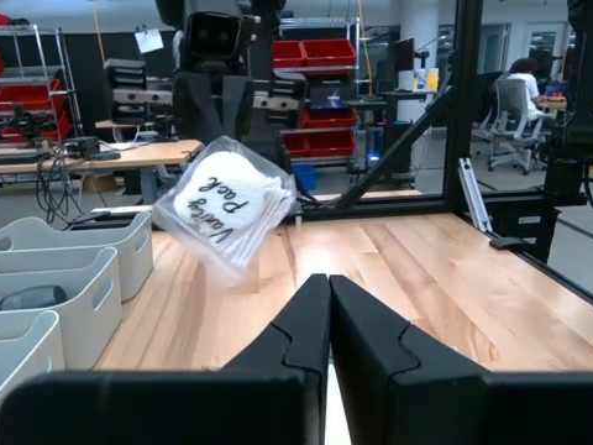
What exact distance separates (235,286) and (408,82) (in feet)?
11.131

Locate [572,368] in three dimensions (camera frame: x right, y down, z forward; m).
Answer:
(0.251, 0.133, 0.359)

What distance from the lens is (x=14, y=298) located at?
0.431m

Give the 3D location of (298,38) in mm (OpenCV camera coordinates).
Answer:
(18, -1823, 3982)

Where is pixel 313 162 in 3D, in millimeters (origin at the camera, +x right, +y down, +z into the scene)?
(159, -572, 3843)

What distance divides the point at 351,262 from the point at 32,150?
7.364ft

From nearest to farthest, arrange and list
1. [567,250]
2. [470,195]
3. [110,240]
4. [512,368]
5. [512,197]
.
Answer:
[512,368], [110,240], [470,195], [512,197], [567,250]

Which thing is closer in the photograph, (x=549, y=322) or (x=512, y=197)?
(x=549, y=322)

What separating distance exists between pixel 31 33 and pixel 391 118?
3.593m

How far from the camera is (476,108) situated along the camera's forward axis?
0.729 m

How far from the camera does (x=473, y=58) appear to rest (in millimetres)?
694

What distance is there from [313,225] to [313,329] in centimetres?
67.8

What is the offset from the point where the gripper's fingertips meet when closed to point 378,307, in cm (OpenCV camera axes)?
(0.8, -0.3, -2.7)

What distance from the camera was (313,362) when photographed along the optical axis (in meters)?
0.061

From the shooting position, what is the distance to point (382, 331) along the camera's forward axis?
0.071m

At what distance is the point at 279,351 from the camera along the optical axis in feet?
0.212

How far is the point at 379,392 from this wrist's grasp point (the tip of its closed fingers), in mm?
47

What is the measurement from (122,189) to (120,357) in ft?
13.165

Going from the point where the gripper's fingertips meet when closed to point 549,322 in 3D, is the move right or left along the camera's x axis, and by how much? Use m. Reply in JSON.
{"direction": "right", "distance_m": 0.264}

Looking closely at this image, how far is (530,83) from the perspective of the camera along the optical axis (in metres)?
3.502

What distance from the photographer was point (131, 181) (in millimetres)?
4040

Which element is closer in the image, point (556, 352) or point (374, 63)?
point (556, 352)

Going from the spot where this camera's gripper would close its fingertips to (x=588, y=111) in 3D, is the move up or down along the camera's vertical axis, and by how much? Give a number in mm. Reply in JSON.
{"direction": "up", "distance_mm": 216}

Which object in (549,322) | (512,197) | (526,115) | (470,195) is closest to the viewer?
(549,322)

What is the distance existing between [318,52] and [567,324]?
378.7cm

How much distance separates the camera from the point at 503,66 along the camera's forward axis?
4.131m

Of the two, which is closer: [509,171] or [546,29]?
[509,171]
